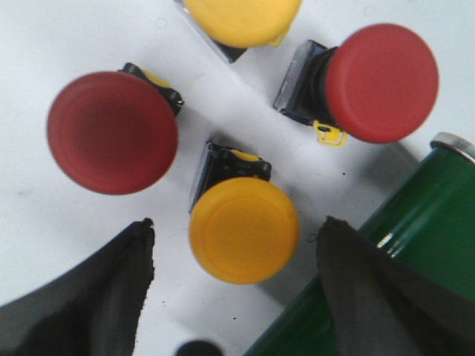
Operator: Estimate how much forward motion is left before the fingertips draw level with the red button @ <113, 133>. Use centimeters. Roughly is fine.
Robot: 1 centimeter
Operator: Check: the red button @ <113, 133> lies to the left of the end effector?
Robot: yes
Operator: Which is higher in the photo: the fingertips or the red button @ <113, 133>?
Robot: the red button @ <113, 133>
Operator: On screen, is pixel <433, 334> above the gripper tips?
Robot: no
